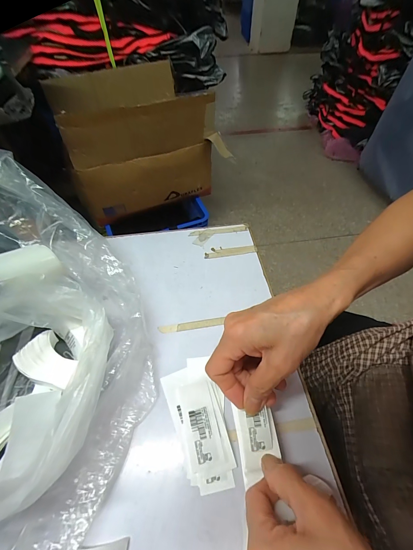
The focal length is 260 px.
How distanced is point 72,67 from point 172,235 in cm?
114.1

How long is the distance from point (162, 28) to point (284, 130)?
1243mm

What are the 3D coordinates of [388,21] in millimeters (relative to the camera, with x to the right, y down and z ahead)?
(1022, -1424, 1486)

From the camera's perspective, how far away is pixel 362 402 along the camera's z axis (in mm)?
324

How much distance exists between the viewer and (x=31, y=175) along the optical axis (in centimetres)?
30.6

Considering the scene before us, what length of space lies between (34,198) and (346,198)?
1729mm

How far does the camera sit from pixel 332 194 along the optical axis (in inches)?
64.84

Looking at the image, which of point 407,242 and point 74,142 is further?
point 74,142

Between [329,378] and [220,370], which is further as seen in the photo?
[329,378]

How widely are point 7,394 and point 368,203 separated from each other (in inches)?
72.71

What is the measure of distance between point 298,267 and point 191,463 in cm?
123.1

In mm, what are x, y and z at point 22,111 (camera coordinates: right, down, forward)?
(-517, -462, 745)

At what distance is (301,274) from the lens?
1.344m

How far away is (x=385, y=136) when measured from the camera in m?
1.447

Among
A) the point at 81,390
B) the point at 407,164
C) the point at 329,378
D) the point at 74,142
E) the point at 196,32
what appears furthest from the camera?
the point at 407,164

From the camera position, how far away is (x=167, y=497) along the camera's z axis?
8.74 inches

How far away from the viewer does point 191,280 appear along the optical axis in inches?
13.90

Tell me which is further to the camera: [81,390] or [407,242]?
[407,242]

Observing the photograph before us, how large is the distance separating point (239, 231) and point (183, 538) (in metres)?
0.344

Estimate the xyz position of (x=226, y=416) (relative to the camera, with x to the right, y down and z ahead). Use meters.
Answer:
(0.019, 0.138, 0.258)

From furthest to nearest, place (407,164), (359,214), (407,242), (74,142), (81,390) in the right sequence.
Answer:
1. (359,214)
2. (407,164)
3. (74,142)
4. (407,242)
5. (81,390)

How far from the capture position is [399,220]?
26.8cm

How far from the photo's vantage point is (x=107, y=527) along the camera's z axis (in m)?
0.209
